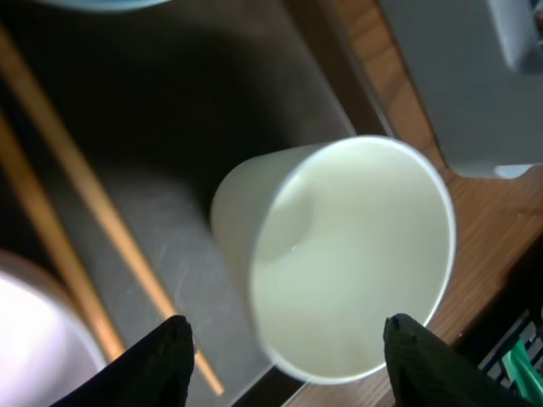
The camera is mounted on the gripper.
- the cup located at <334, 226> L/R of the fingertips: right
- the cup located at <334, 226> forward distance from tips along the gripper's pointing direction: 0.079 metres
